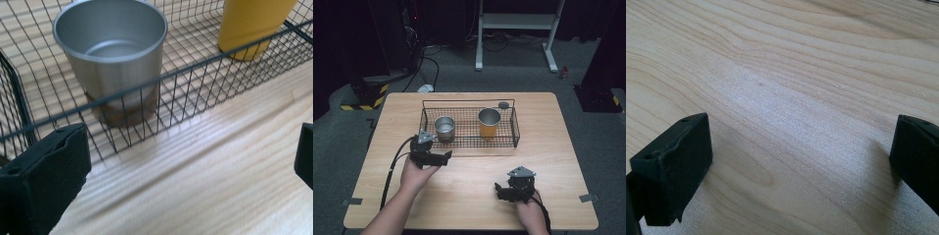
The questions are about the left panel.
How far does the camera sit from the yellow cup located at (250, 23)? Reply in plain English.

The depth of the yellow cup located at (250, 23) is 21.2 centimetres.

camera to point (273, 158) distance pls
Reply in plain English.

From the lens, point (273, 158) is about 18.8 centimetres away.

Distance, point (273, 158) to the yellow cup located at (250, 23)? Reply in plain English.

The yellow cup located at (250, 23) lies at a distance from point (273, 158) of about 13.8 centimetres.

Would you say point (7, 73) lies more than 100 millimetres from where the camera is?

Yes.

